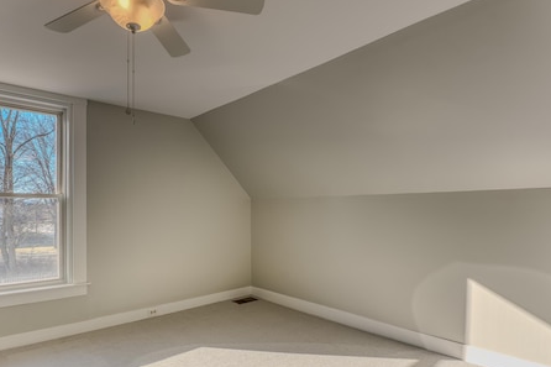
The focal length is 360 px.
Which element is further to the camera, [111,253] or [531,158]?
[111,253]

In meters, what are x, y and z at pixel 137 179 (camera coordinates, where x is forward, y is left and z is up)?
(3.74, 1.46, 0.04)

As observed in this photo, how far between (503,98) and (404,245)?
152 cm

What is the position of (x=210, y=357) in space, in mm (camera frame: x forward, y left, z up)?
(2832, 526, -1402)

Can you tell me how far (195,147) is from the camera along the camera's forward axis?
4.27 m

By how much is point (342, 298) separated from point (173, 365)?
1858 millimetres

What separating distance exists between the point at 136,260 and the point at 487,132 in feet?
10.8

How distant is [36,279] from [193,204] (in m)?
1.75

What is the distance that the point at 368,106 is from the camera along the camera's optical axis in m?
2.84

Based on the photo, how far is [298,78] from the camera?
2927mm

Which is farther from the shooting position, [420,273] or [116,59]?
[420,273]

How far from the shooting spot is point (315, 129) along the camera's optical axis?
10.9 ft

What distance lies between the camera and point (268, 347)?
308 centimetres

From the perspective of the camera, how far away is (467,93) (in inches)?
93.9

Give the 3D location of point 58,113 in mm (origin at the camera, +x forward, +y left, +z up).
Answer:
(3324, 2049, 662)

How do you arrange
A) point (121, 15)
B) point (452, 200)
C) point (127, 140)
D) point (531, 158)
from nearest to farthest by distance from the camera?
point (121, 15)
point (531, 158)
point (452, 200)
point (127, 140)

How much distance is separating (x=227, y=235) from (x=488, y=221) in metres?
2.81

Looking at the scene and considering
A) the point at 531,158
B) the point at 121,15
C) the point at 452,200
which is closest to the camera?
the point at 121,15

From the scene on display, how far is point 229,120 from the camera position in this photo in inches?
152

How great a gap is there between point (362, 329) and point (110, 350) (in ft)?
7.64

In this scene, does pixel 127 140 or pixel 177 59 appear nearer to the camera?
pixel 177 59

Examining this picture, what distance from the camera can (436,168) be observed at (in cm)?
300

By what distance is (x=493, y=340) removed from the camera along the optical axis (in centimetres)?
283
